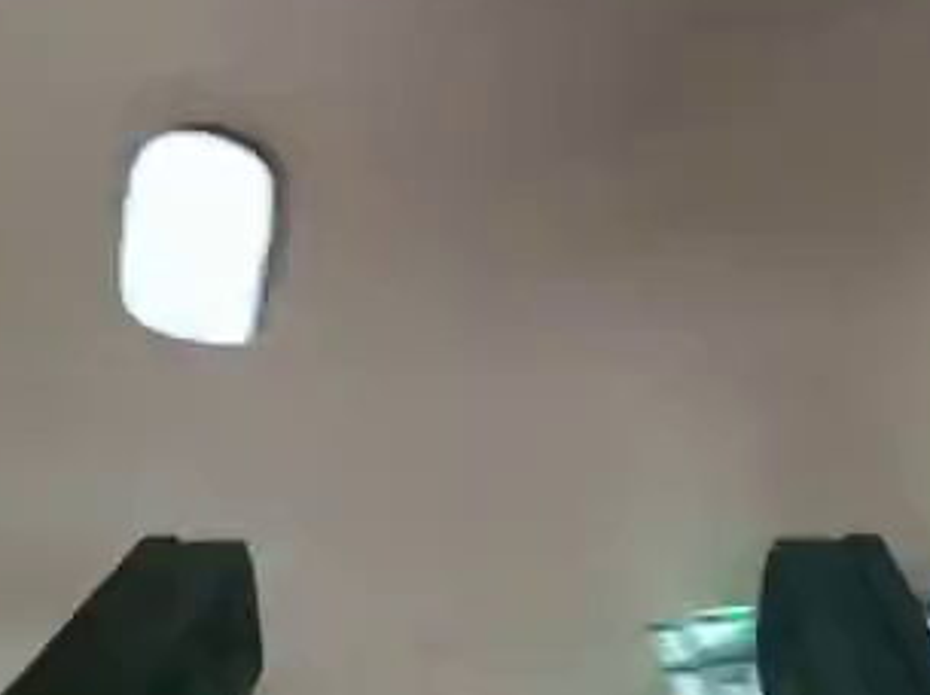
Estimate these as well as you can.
1. Scanning the photo from its right edge to its left, does the centre come before or after the white mouse?
Before
2. If this photo were printed on thin paper, held up to a light and viewed from the back, on which side would the white mouse be: left or right?
Right
